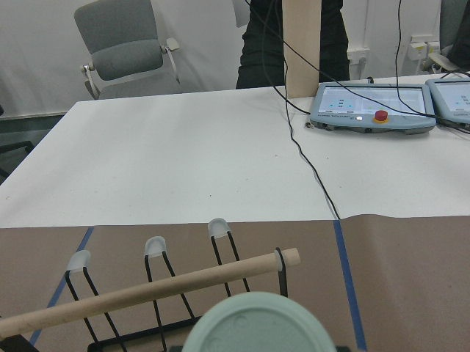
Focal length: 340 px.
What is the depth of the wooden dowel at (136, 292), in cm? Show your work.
Physical span ~ 1.4 cm
Opposite edges: (135, 286), (139, 303)
Apparent span = sqrt((139 - 135)**2 + (303 - 286)**2) = 17 px
Depth = focal length * physical span / apparent span = 340 * 1.4 / 17 = 28.0 cm
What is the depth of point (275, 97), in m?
1.087
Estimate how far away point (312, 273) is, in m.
0.460
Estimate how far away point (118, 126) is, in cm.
106.3
